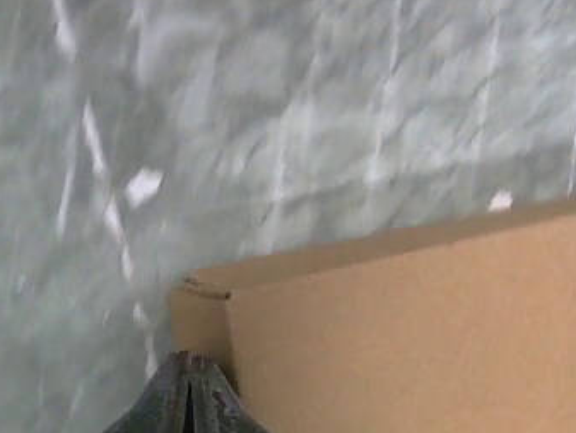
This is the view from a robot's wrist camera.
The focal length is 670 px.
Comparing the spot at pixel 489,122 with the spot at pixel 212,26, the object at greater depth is the spot at pixel 489,122.
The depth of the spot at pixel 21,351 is 14.7 cm.
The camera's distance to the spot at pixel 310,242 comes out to 18.2 cm.
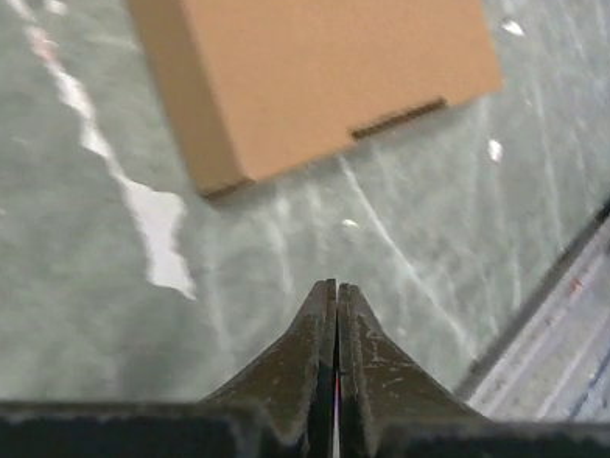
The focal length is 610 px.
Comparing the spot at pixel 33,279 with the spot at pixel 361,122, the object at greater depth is the spot at pixel 361,122.
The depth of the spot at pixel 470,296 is 27.3 cm.
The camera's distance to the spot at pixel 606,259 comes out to 35.0 cm.
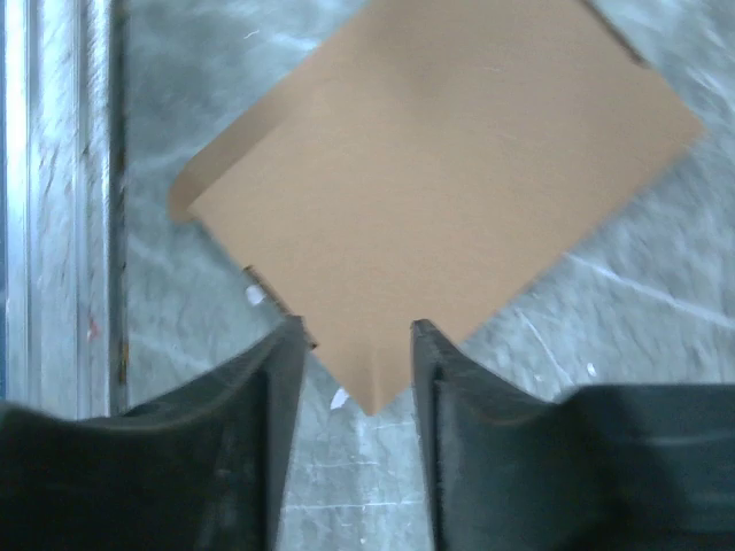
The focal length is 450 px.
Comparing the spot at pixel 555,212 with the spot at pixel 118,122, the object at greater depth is the spot at pixel 118,122.
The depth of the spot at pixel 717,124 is 22.7 cm.
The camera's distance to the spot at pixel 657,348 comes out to 23.0 cm.
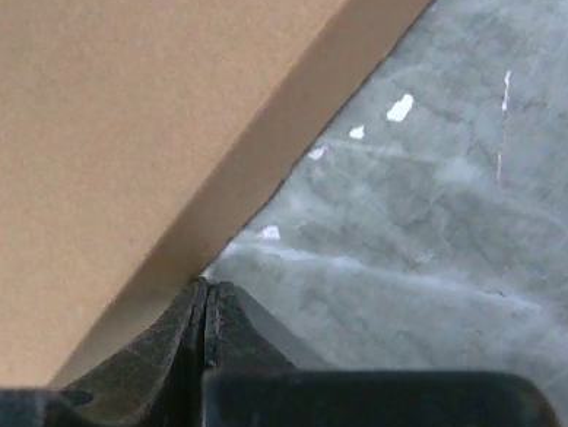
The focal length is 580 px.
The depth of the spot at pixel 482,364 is 14.1 cm.
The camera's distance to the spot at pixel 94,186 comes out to 13.3 cm.
